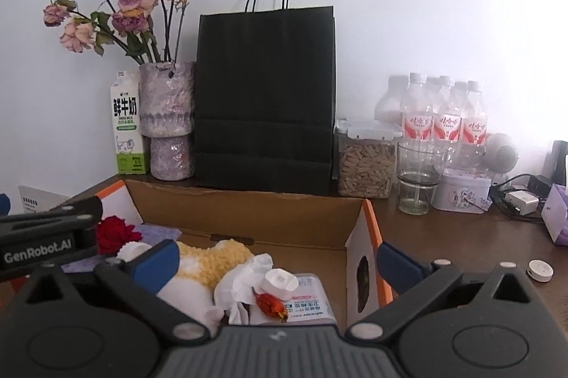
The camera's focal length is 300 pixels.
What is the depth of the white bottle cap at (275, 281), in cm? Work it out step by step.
True size ≈ 2.6 cm
Edges: (264, 276), (294, 290)
Apparent size = √((294 - 264)² + (290 - 276)²) = 33 px
Depth = focal length × true size / apparent size = 300 × 2.6 / 33 = 23.6 cm
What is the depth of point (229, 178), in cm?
56.9
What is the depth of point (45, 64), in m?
0.739
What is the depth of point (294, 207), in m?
0.360
